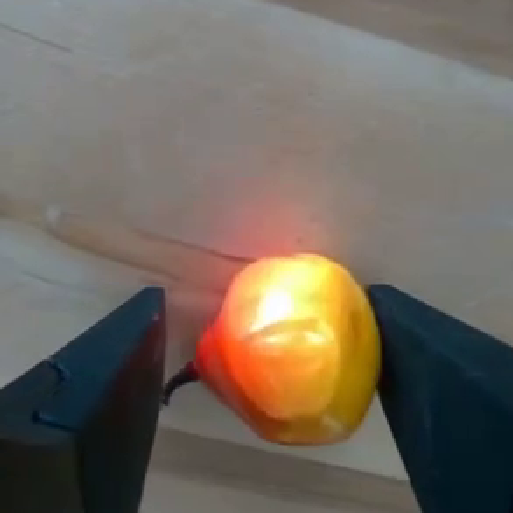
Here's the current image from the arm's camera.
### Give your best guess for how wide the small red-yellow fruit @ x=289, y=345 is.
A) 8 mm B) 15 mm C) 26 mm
C) 26 mm

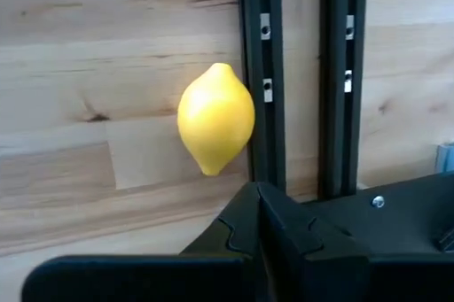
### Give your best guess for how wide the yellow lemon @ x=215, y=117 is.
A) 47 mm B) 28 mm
A) 47 mm

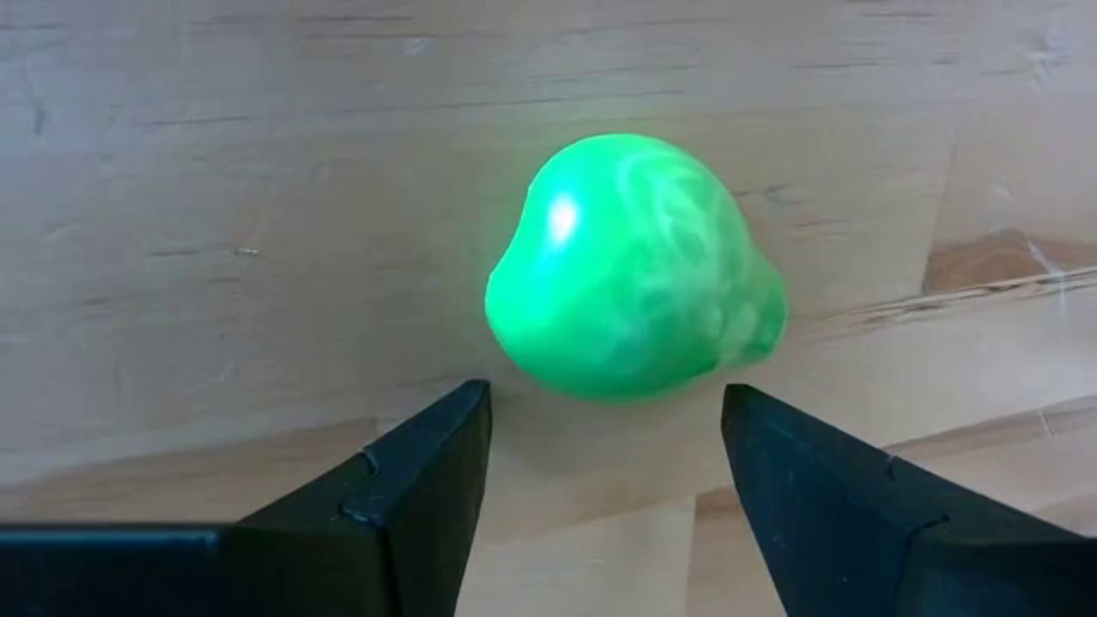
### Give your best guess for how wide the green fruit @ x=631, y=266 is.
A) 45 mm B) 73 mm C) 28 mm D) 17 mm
A) 45 mm

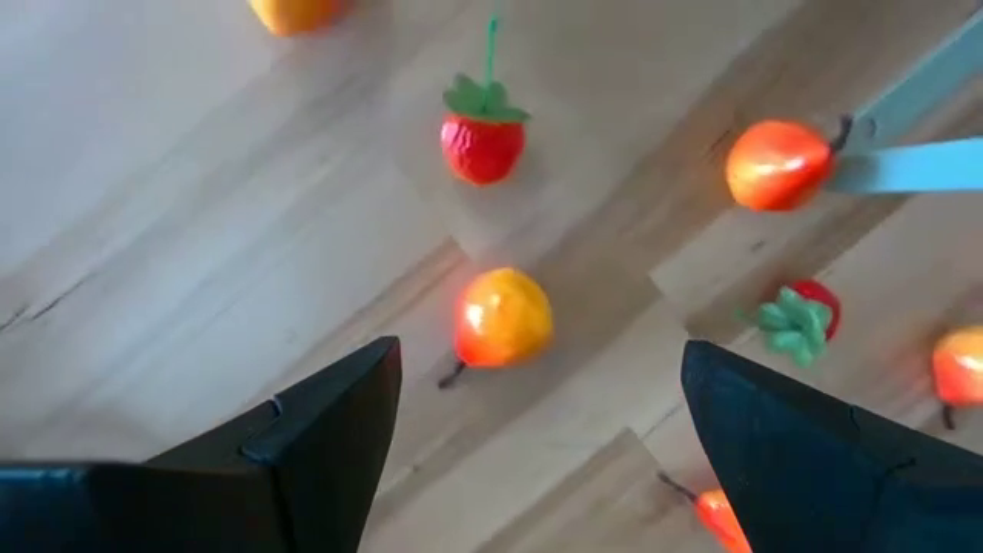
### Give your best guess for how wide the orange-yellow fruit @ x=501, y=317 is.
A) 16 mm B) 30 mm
B) 30 mm

